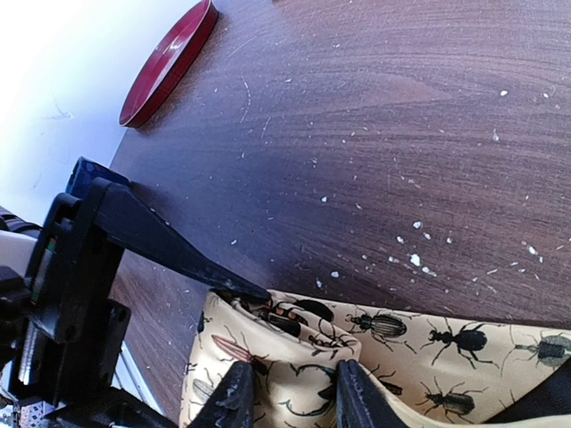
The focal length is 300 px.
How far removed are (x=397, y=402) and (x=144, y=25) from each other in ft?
2.614

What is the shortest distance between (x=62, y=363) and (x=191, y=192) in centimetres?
19.0

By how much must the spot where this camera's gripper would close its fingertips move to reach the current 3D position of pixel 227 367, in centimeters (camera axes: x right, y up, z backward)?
(-2.3, 0.2, -0.1)

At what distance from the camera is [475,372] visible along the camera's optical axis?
0.082m

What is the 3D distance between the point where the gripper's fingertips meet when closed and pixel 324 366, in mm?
15

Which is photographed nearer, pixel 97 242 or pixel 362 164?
pixel 97 242

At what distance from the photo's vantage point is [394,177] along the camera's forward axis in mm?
139

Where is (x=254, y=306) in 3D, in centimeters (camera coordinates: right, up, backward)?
(-1.3, -3.6, -11.1)

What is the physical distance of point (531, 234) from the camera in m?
0.090

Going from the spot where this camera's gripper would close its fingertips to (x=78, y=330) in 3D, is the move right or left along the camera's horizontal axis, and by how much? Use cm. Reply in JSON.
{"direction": "left", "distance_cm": 9.0}

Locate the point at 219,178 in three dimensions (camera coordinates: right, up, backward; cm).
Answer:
(-5.6, 2.7, -24.0)

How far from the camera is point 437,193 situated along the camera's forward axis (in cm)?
12.2

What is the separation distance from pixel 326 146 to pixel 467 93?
0.087 m

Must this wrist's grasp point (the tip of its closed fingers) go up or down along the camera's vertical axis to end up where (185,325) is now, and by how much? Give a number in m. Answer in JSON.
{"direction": "down", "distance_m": 0.030}

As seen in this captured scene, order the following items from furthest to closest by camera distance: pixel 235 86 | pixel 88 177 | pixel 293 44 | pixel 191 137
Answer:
pixel 88 177, pixel 191 137, pixel 235 86, pixel 293 44

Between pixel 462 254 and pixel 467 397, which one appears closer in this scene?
pixel 467 397

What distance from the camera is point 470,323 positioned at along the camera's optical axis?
0.093 m

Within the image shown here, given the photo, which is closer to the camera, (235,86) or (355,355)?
(355,355)

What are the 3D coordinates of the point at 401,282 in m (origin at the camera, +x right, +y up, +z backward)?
(0.047, -0.030, -0.121)

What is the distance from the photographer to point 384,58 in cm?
16.7

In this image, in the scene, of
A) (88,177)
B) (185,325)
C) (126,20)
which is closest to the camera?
(185,325)

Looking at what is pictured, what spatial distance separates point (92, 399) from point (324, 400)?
113 millimetres

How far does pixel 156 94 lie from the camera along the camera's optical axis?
417 millimetres

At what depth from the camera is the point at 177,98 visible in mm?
398

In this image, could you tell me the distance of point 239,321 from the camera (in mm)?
96

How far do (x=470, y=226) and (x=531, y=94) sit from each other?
72 mm

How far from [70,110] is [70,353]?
0.629 metres
